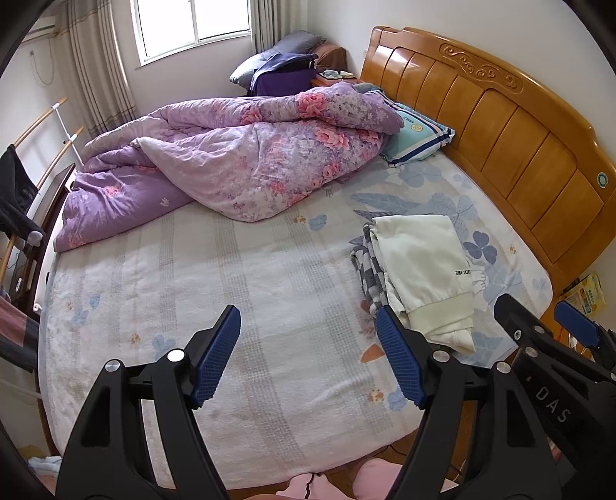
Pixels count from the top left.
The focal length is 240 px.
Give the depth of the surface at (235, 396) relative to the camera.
439 mm

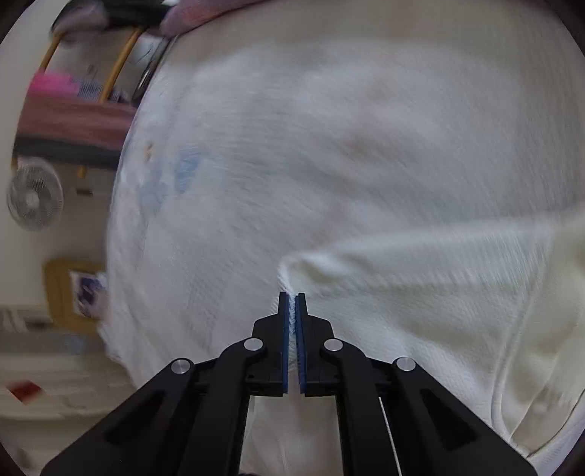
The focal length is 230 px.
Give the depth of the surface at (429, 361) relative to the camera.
90 mm

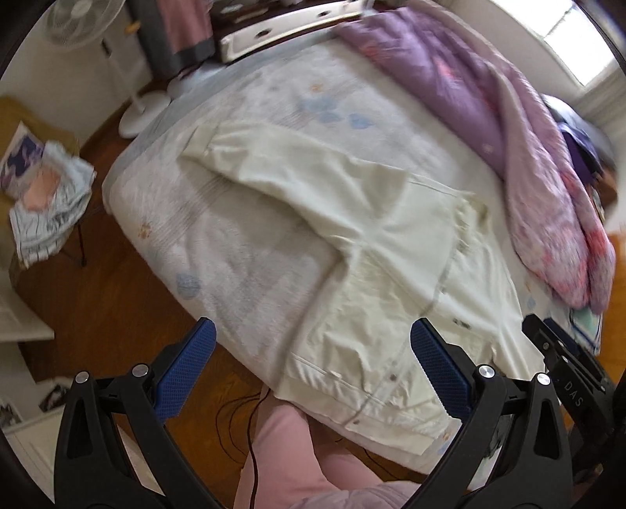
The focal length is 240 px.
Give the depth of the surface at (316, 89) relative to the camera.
573 mm

